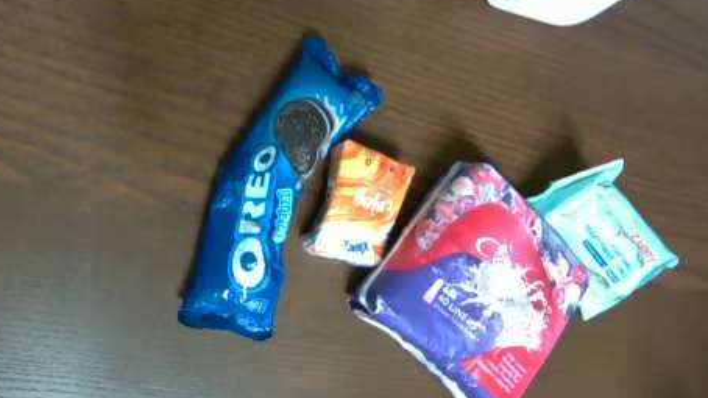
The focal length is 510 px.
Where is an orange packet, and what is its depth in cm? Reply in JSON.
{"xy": [368, 178], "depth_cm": 31.6}
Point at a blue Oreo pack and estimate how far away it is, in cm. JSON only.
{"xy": [325, 100], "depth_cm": 30.6}
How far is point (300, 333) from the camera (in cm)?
34.8
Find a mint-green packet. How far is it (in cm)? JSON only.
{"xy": [587, 209], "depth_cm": 35.5}
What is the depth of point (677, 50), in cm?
42.1
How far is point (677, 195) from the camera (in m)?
0.434
